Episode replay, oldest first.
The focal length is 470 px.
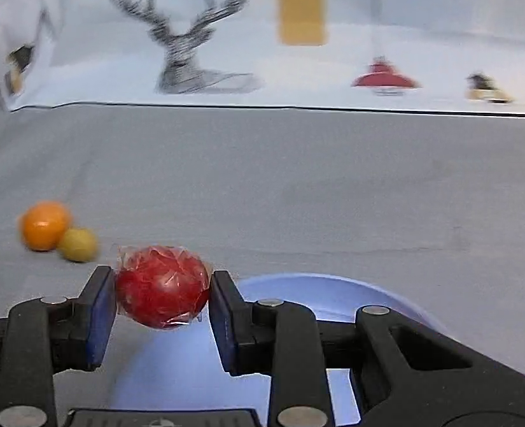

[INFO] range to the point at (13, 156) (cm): 43
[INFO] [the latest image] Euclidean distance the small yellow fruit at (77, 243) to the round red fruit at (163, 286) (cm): 22
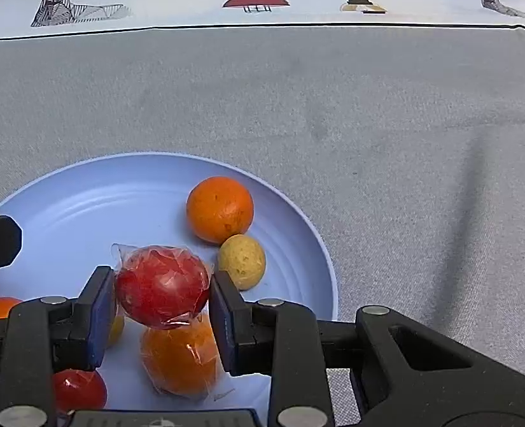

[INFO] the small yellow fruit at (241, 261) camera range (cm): 25
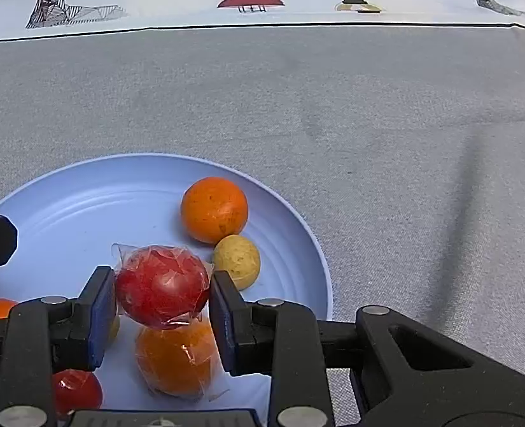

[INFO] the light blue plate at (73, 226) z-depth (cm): 27
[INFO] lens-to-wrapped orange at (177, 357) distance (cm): 19
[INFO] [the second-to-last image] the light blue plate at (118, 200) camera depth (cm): 29
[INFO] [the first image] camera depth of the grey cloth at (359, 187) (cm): 41
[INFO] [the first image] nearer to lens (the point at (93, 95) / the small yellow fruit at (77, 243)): small yellow fruit at (77, 243)
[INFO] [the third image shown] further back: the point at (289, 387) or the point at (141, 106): point at (141, 106)
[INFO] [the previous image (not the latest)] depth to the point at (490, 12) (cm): 59
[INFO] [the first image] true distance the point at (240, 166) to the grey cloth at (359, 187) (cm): 11
